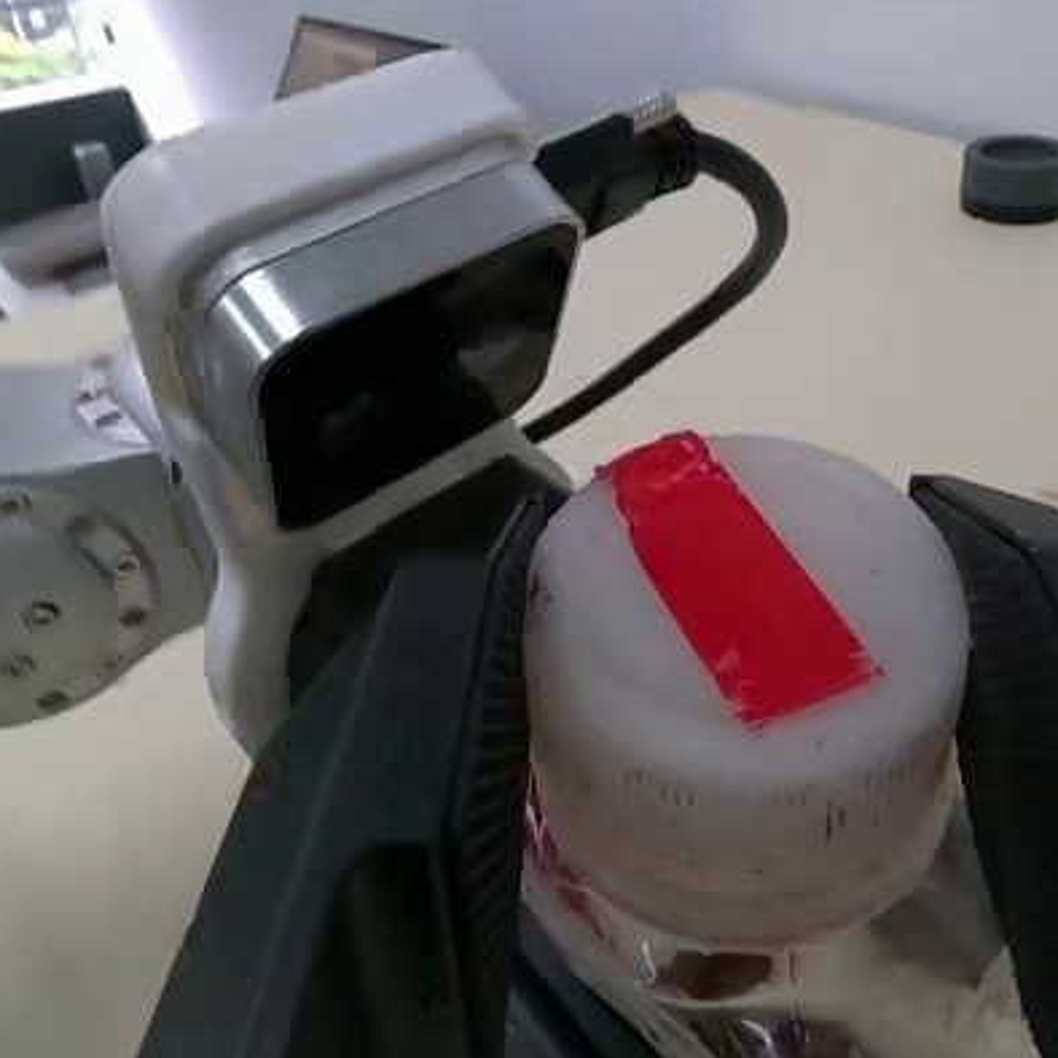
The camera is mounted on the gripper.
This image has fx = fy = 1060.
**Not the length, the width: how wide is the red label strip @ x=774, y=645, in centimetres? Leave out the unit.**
1.1

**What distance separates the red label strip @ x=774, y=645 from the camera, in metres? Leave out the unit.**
0.081

